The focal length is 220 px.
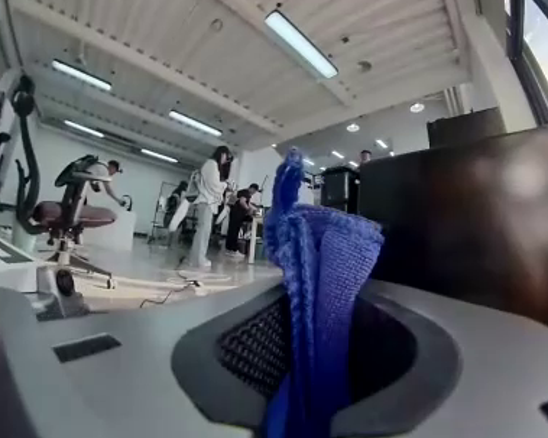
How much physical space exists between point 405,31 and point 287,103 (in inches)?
99.55

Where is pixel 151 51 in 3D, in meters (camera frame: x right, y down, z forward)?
(-2.097, -2.469, 2.689)

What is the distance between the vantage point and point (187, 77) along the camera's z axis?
3.299 metres

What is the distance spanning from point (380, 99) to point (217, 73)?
286.9 centimetres

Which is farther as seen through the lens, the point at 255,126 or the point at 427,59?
the point at 255,126

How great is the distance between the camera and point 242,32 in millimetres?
2259

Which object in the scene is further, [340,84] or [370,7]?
[340,84]

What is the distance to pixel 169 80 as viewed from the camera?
314.7cm

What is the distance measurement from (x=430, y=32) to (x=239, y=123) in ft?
13.846

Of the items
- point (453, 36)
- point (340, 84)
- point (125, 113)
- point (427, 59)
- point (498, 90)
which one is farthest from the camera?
point (125, 113)

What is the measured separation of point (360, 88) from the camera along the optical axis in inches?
120.74

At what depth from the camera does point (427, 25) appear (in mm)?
1548

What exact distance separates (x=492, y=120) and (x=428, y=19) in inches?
86.00

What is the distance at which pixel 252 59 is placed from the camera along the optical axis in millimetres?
2783

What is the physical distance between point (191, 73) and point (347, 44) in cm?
264.5

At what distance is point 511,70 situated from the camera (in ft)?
2.803

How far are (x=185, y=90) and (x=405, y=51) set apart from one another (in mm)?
3671

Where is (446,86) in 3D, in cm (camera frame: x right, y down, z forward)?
(253.9, -190.2, 220.1)

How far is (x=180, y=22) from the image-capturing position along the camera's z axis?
7.028 feet

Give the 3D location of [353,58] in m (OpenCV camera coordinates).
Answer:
(1.079, -2.278, 2.425)

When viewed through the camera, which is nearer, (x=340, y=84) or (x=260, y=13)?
(x=260, y=13)

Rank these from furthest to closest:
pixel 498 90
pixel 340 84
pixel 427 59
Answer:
pixel 340 84 → pixel 427 59 → pixel 498 90

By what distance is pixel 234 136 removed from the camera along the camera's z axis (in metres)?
5.482
